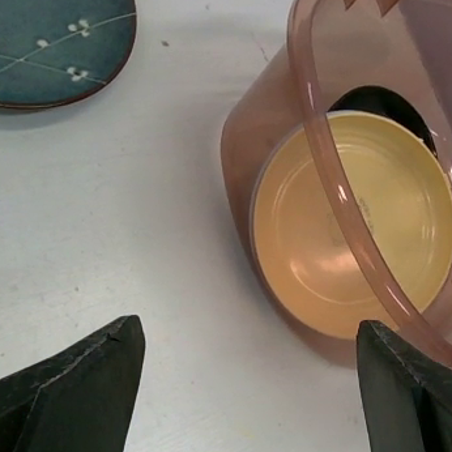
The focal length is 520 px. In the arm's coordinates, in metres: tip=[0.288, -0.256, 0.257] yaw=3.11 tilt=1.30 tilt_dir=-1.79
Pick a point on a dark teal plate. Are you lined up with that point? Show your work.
Dark teal plate: pixel (18, 32)
Spot straight below the gripper: (48, 402)
Gap right in the image ~ -0.065 m
Gap up in the image ~ 0.261 m
Image right, in the arm's axes = (cos(yaw), sin(yaw)) = (cos(3.11), sin(3.11)) = (-1.000, 0.032)
Image up, in the arm's axes = (-sin(yaw), cos(yaw)) = (-0.032, -1.000)
Move = gap right * image right + gap up * image up = -0.065 * (-1.000, 0.032) + 0.261 * (-0.032, -1.000) = (0.057, -0.263) m
Target = tip + move = (0.288, -0.256) + (0.057, -0.263) = (0.345, -0.519) m
Distance to move = sqrt(0.057**2 + (-0.263)**2) = 0.269 m
Lined up (within 0.02 m)? 0.269 >= 0.02, so no
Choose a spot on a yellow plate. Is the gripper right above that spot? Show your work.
Yellow plate: pixel (396, 177)
Spot straight below the gripper: (48, 402)
Gap right in the image ~ 0.262 m
Gap up in the image ~ 0.220 m
Image right, in the arm's axes = (cos(yaw), sin(yaw)) = (cos(3.11), sin(3.11)) = (-1.000, 0.032)
Image up, in the arm's axes = (-sin(yaw), cos(yaw)) = (-0.032, -1.000)
Move = gap right * image right + gap up * image up = 0.262 * (-1.000, 0.032) + 0.220 * (-0.032, -1.000) = (-0.269, -0.212) m
Target = tip + move = (0.288, -0.256) + (-0.269, -0.212) = (0.019, -0.468) m
Distance to move = sqrt((-0.269)**2 + (-0.212)**2) = 0.342 m
Lined up (within 0.02 m)? 0.342 >= 0.02, so no
